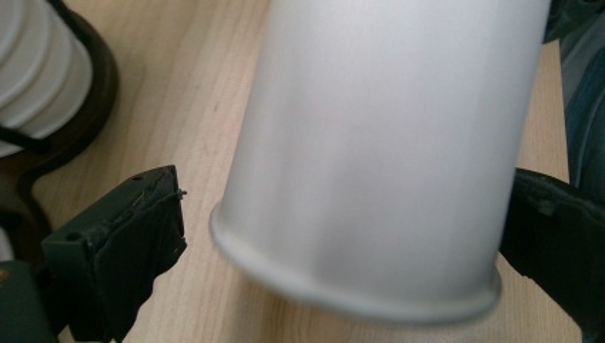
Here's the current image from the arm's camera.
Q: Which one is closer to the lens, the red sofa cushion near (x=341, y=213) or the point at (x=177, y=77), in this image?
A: I'd need a view that shows the red sofa cushion, and this one doesn't.
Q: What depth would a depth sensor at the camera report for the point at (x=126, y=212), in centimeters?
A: roughly 6.3 cm
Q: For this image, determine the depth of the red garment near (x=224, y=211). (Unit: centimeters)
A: I can't find the red garment in this picture.
